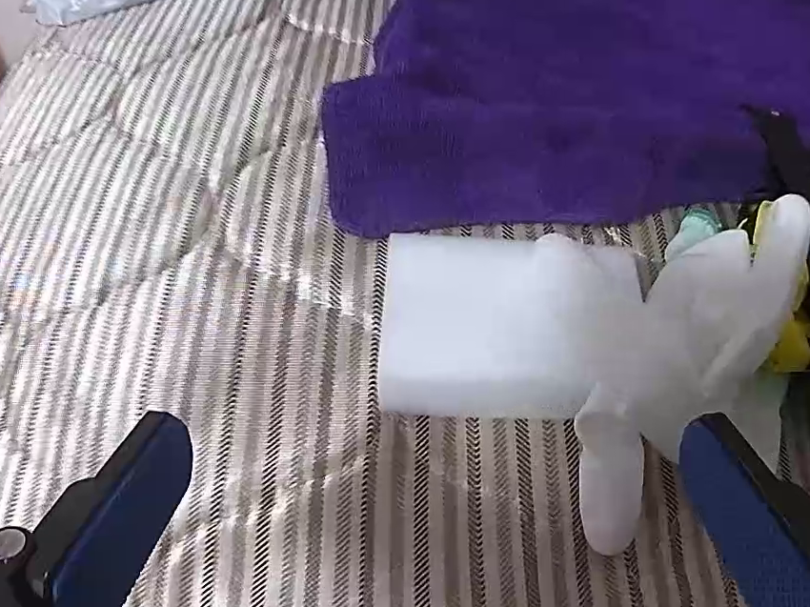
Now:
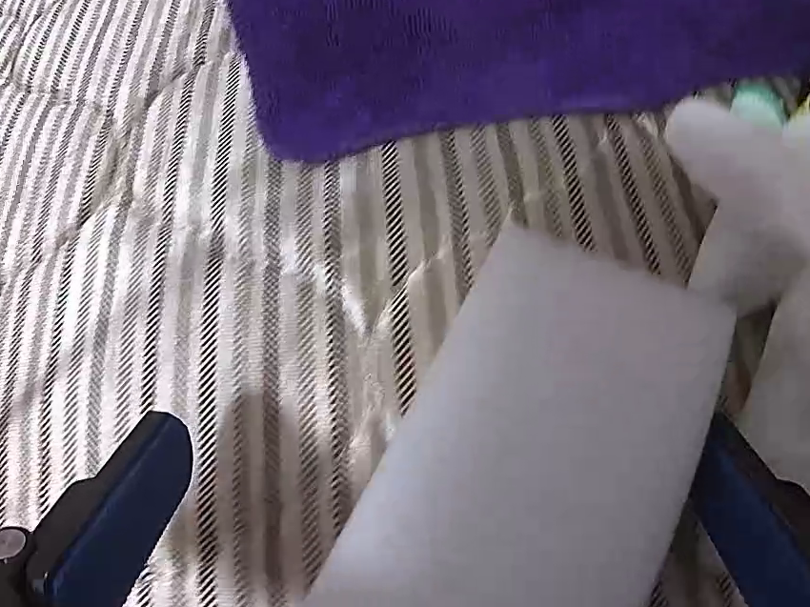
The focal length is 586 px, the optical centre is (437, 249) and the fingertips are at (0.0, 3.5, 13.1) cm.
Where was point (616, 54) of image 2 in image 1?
[595, 182]
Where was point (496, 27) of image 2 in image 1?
[510, 151]
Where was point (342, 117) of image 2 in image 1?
[394, 207]
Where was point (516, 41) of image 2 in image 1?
[524, 163]
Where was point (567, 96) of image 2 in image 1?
[557, 210]
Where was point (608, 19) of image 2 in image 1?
[592, 156]
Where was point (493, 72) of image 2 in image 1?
[504, 186]
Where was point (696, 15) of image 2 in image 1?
[658, 153]
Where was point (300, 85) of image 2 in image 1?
[366, 180]
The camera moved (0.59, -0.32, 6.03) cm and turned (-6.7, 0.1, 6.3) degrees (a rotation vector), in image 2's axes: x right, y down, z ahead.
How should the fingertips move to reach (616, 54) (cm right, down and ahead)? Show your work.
Match in image 1: (595, 182)
Lens distortion: too large to triangulate
Depth by eye ~ 14.8 cm
Right of the camera ~ 4.9 cm
Down from the camera ~ -5.3 cm
From the fingertips = (right, down, depth) - fingertips = (4.9, -5.3, 14.8) - (0.0, 3.5, 13.1) = (4.9, -8.8, 1.7) cm
Between the fingers? no
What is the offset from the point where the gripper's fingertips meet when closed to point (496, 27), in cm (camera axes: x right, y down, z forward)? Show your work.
Match in image 1: (510, 151)
Lens distortion: too large to triangulate
Depth by eye ~ 14.2 cm
Right of the camera ~ 1.5 cm
Down from the camera ~ -5.7 cm
From the fingertips = (right, down, depth) - fingertips = (1.5, -5.7, 14.2) - (0.0, 3.5, 13.1) = (1.5, -9.2, 1.1) cm
Between the fingers? no
